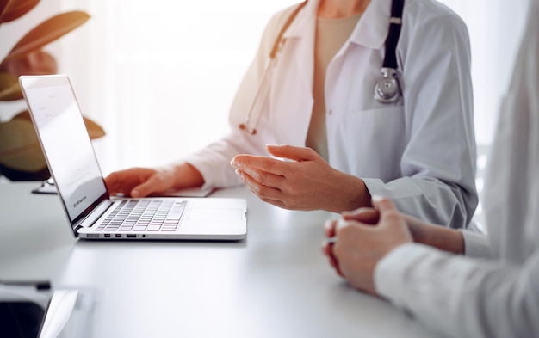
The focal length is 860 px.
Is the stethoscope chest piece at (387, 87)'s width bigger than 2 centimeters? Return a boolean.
True
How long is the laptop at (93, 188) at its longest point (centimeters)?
It measures roughly 36.4 centimeters.
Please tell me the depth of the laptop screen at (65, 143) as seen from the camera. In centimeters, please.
Estimated at 115.8 centimeters.
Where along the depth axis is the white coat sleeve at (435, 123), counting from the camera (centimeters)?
Estimated at 126.5 centimeters.
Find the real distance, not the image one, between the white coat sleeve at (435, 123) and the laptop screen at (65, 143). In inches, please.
Just about 21.0 inches.
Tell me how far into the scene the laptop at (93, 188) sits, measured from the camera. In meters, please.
Maybe 1.219 meters.
